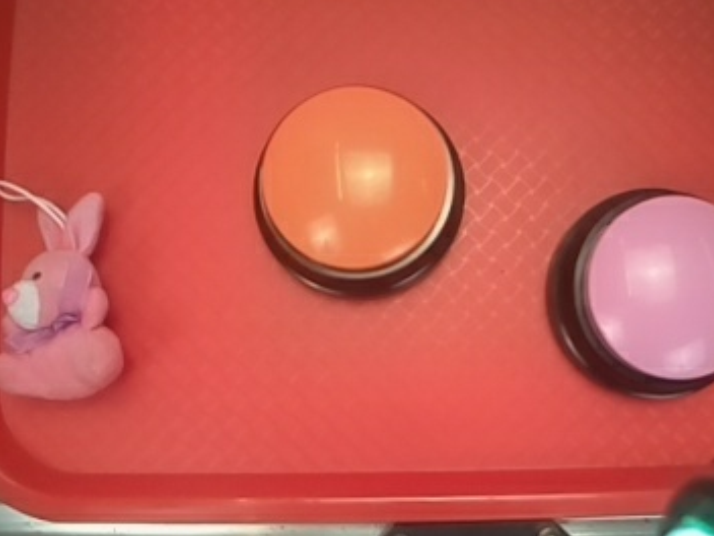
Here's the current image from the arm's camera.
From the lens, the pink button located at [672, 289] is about 24.2 centimeters away.
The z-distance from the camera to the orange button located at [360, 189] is 26.0 centimeters.
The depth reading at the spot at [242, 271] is 29.0 centimeters.
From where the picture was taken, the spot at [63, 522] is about 26.9 centimeters away.
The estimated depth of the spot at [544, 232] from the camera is 28.5 centimeters.
